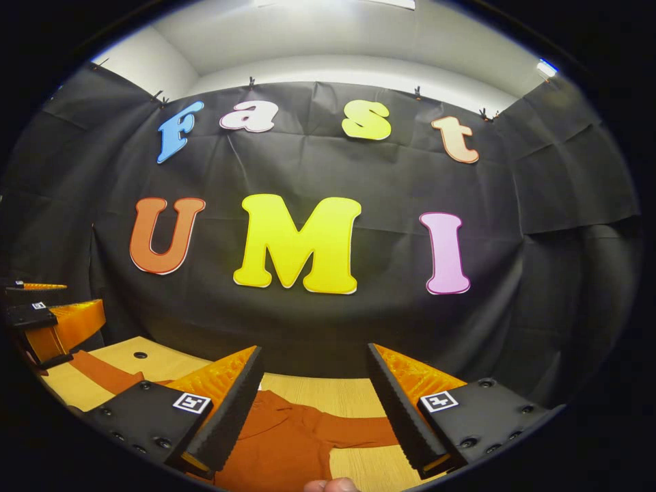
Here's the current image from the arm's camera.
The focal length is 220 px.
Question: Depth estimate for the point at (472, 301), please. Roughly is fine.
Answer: Maybe 0.64 metres.

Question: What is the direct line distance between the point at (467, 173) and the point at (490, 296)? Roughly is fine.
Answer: They're about 0.57 metres apart.

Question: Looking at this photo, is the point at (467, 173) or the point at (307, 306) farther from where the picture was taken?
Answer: The point at (467, 173) is farther.

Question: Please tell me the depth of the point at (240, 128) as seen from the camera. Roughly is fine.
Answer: About 0.69 metres from the camera.

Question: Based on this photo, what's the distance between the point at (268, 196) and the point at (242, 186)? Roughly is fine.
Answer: Around 0.10 metres, point to point.

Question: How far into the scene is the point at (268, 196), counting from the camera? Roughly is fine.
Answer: 0.66 metres.

